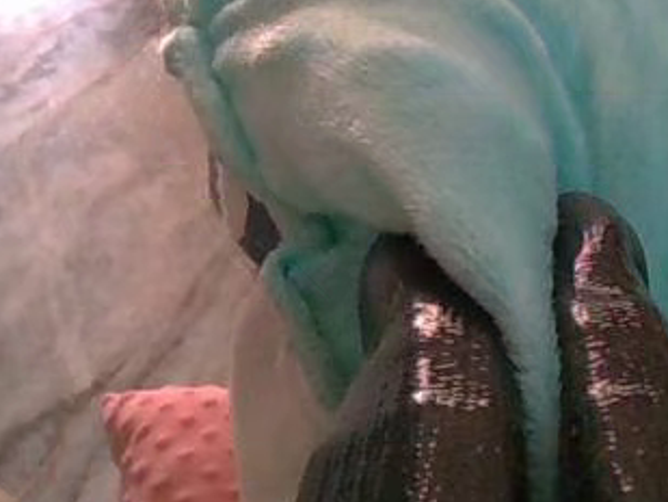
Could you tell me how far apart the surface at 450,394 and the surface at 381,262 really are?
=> approx 2.1 cm
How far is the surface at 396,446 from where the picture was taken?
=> It's 6.2 cm away.
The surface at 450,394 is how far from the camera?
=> Roughly 6.4 cm from the viewpoint.
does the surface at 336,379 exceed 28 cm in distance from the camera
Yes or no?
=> no
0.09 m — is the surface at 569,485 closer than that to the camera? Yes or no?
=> yes
